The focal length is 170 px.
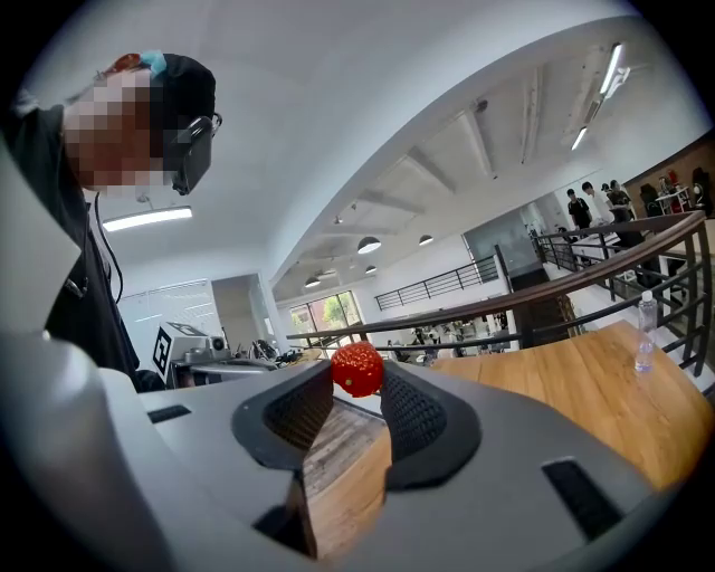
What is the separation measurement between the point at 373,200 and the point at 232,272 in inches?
130.50

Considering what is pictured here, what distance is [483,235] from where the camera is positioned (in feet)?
14.670

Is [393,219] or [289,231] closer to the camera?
[289,231]

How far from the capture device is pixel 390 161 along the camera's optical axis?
1.010m

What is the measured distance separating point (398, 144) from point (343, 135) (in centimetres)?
49.0

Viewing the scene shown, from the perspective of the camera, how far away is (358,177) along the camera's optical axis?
108.7cm

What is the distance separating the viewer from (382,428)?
1203 mm

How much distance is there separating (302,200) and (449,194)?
16.479 ft

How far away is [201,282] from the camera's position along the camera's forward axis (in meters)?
2.089

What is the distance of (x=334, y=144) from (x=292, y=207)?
2.964ft

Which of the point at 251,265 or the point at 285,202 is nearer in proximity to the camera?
the point at 285,202

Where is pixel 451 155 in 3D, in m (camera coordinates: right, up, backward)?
(2.122, 2.856, -2.990)

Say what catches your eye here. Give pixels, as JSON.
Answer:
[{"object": "strawberry", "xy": [358, 370]}]

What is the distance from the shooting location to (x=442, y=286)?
18.611 feet

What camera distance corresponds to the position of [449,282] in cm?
548.1

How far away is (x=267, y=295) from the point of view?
106.19 inches

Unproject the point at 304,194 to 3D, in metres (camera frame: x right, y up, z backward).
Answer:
(-0.530, 0.893, -1.565)

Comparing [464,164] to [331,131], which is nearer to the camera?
[331,131]
